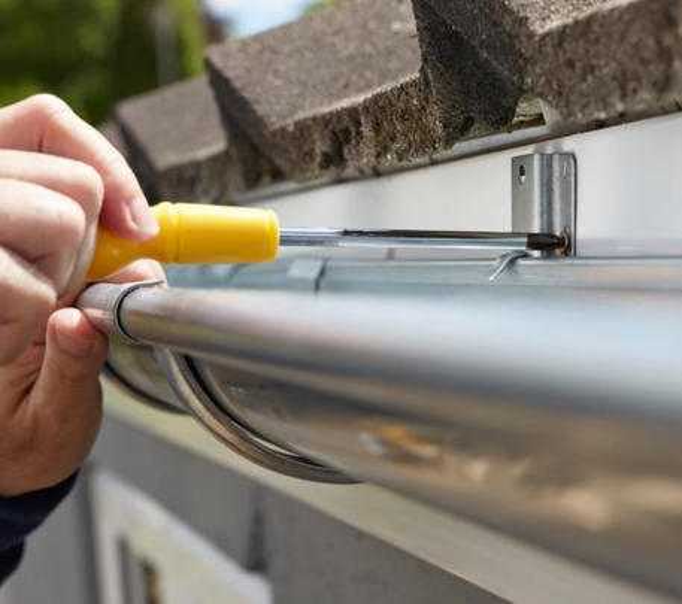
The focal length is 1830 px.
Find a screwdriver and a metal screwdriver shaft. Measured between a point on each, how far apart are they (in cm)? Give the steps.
Screwdriver: at (267, 237), depth ≈ 72.9 cm
Metal screwdriver shaft: at (417, 240), depth ≈ 75.2 cm
Offset in the image plane ≈ 6.0 cm
Depth offset = 75.2 − 72.9 = 2.3 cm
Distance = √(offset in the image plane² + depth offset²) = √(6.0² + 2.3²) = 6.4 cm
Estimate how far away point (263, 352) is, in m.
0.61
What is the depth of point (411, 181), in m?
0.86
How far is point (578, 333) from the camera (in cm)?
51.2
